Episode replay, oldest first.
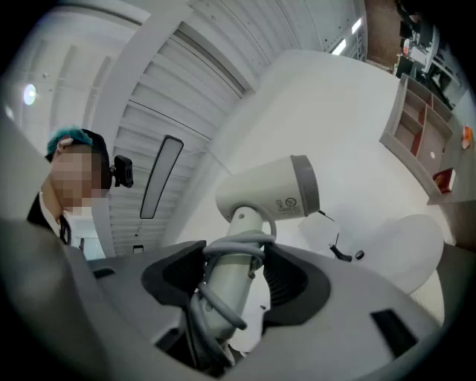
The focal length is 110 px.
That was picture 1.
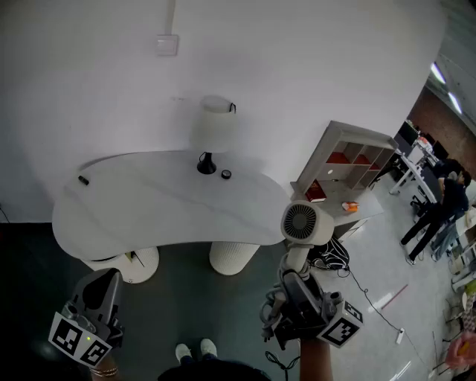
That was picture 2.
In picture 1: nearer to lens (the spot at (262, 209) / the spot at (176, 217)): The spot at (262, 209).
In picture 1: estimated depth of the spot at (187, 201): 1737 mm.
